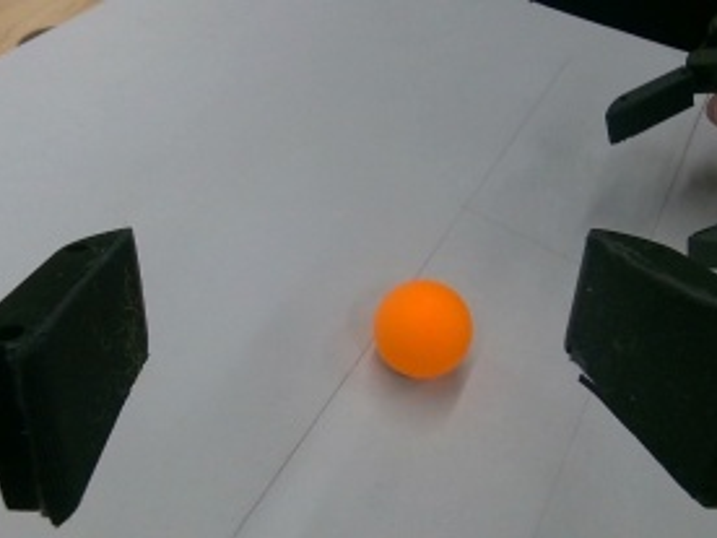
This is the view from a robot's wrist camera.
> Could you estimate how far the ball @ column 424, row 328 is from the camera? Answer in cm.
21.5 centimetres.
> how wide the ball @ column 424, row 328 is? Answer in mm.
40 millimetres.
